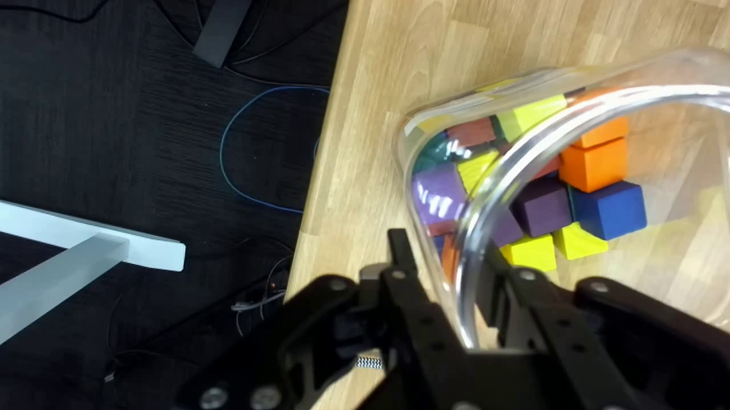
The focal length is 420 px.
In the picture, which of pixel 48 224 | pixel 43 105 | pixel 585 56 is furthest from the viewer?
pixel 48 224

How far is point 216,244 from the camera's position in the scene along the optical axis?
3.606 feet

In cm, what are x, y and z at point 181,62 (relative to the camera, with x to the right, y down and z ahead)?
(-42.6, -33.5, 96.9)

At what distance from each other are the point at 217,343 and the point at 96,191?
0.516 metres

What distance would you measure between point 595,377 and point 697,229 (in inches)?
12.31

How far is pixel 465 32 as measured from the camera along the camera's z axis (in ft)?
0.885

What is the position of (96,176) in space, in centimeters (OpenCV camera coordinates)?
(-67.7, -7.6, 105.8)

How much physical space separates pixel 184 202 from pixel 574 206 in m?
1.008

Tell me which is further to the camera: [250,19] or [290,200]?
[290,200]

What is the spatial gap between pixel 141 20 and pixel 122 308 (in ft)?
2.477

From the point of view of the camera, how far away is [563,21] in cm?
26.8

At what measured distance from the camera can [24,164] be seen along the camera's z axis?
1.055 metres

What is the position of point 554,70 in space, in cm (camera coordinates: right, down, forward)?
(11.9, -8.7, 26.5)

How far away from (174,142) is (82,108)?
226 mm

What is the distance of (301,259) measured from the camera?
0.319m

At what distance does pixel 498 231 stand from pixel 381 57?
5.28 inches

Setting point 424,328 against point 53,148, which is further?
point 53,148

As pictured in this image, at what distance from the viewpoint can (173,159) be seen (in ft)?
3.406

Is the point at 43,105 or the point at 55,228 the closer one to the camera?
the point at 43,105

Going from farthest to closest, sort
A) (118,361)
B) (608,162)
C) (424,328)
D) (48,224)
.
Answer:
1. (118,361)
2. (48,224)
3. (608,162)
4. (424,328)

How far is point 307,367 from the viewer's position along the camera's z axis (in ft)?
0.332

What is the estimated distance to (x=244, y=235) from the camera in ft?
3.573

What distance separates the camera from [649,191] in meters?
0.304
